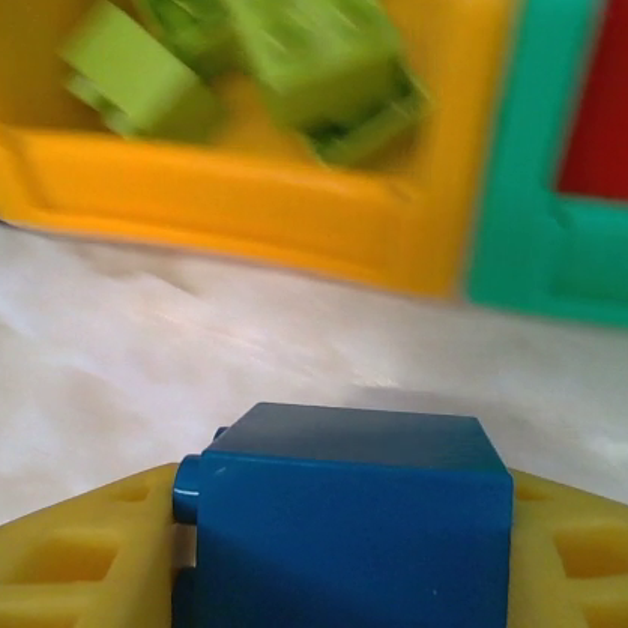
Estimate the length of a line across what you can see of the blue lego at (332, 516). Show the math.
True size ≈ 4.1 cm
Edge pixels: (176, 516), (511, 516)
Size in pixels = 511 - 176 = 335 px
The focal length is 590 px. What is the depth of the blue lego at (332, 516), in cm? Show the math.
Distance = focal length × true size / size in pixels = 590 × 4.1 / 335 = 7.2 cm
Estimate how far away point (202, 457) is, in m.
0.072
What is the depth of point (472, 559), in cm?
6.7
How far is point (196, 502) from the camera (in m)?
0.075
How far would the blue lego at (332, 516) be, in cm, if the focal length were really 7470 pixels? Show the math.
Distance = focal length × true size / size in pixels = 7470 × 4.1 / 335 = 91.4 cm
